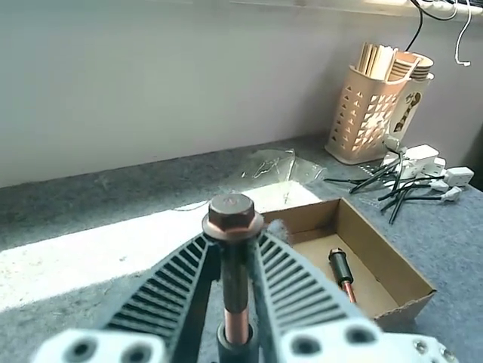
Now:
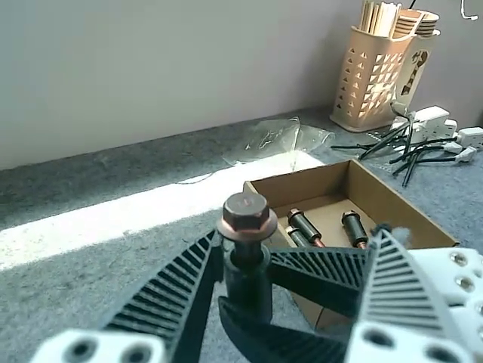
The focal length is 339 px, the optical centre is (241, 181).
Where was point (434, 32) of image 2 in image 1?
[428, 76]
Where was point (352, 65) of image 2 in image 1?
[348, 102]
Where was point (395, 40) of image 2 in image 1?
[391, 83]
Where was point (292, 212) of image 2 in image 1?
hidden
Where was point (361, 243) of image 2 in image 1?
[345, 282]
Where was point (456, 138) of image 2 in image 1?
[443, 177]
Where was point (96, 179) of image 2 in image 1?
[96, 201]
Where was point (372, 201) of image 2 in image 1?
[359, 240]
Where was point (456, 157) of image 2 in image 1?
[442, 197]
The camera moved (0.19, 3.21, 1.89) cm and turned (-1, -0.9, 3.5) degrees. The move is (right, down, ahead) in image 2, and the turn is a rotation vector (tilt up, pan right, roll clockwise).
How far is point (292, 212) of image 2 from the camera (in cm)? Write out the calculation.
Match in image 1: hidden, so can't triangulate
Depth ≈ 37.9 cm
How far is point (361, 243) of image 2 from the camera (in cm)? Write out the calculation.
Match in image 1: (345, 282)
Lens distortion: small
Without the rotation = (345, 282) rotated by (1, 0.9, -3.5) degrees = (356, 269)
Disparity in y = 269 − 243 = 26 px
Pixels from centre = 269 − 181 = 88 px
Depth = (focal length × move down − pixels from centre × move ahead) / disparity = (339 × 3.21 − 88 × 1.89) / 26 = (1088.19 − 166.32) / 26 = 921.87 / 26 = 35.5 cm
